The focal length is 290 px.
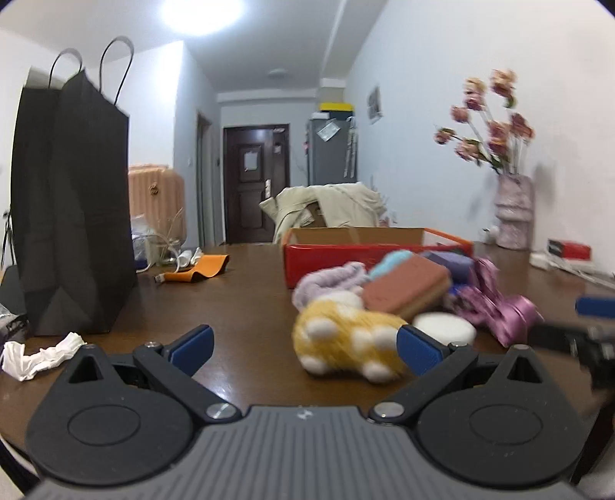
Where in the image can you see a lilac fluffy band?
[327, 281]

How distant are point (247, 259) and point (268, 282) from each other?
192 mm

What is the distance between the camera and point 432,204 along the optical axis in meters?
1.507

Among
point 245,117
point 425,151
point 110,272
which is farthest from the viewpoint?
point 245,117

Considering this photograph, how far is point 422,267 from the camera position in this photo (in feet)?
1.042

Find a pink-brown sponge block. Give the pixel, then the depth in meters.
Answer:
(408,289), 0.298 meters

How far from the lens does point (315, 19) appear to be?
2.168m

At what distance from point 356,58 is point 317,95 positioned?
1621 millimetres

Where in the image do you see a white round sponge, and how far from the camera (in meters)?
[446,327], 0.240 meters

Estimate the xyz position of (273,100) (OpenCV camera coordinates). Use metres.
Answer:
(-0.580, -2.724, 4.455)

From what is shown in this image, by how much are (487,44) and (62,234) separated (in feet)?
4.635

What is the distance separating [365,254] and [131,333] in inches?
13.82

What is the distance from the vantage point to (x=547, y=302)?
33.4 cm

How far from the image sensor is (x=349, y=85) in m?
3.204

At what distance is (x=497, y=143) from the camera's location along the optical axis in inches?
26.04

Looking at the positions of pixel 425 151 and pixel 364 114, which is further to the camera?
pixel 364 114

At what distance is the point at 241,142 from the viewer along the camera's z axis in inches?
184.20

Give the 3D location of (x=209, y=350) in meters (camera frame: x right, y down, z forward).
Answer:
(-0.048, 0.046, 0.129)

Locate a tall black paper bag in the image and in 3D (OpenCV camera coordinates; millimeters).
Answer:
(73, 204), at (-265, -59, 242)

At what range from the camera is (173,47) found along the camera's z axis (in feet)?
7.585

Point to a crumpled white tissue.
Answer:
[39,354]

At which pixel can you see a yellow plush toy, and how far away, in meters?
(346, 339), 0.214 meters

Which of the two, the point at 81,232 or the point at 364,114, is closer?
the point at 81,232
